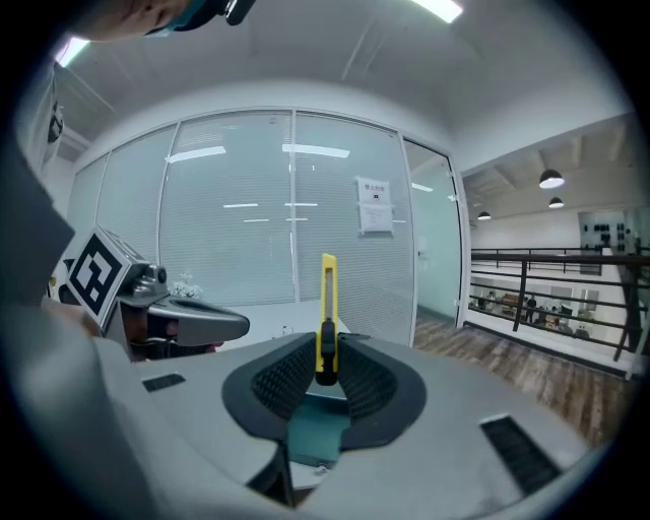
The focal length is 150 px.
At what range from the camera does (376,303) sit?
4.221ft

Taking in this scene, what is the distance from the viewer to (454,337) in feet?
4.795

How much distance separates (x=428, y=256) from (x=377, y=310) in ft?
2.848

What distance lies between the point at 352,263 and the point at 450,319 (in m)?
1.820

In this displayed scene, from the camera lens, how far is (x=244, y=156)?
0.986m

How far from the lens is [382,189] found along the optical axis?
4.167ft

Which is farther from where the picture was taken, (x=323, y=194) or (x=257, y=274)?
(x=323, y=194)

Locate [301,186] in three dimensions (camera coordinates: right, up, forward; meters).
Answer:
(-0.180, 0.543, 1.103)

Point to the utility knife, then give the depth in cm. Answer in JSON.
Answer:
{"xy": [326, 305], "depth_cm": 11.9}

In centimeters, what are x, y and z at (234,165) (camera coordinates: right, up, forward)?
(-69.4, 70.7, 97.0)

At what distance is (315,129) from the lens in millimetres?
1122

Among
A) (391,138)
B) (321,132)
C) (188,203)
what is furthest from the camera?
(391,138)

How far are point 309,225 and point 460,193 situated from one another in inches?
83.15

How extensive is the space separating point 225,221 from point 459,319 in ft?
9.556

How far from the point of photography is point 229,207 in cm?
97.5

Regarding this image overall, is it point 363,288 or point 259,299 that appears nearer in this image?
point 259,299

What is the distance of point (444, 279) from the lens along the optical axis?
5.272ft

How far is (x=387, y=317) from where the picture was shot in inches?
52.12
